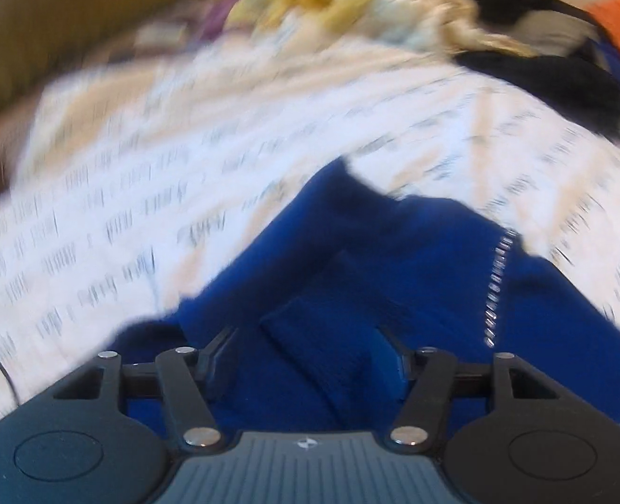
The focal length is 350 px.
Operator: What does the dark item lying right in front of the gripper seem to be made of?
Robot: Soft blue fabric
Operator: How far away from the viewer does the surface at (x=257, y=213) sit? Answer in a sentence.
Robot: The distance from the camera to the surface at (x=257, y=213) is 10.9 inches.
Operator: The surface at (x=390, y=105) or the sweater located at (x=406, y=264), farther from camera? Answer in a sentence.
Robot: Of the pair the surface at (x=390, y=105) and the sweater located at (x=406, y=264), the one farther out is the surface at (x=390, y=105).
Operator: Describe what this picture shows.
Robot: A black gripper is held over a crumpled blue garment with a light-coloured zipper or trim, lying on a white sheet printed with rows of writing-like marks, with other blurry items in the background.
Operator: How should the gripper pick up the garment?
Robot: Pinch a raised fold and lift gently
